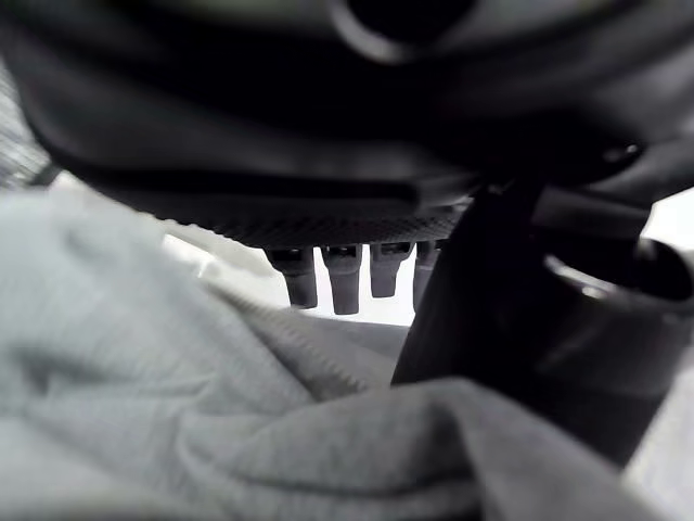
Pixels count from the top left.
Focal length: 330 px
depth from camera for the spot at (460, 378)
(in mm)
Approximately 65mm.
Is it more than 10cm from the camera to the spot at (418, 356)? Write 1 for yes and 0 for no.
0
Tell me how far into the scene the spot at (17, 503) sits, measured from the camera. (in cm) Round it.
Approximately 10cm.
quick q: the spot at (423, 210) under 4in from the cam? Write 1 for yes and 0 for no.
1
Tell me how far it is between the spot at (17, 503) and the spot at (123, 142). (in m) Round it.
Approximately 0.12m.
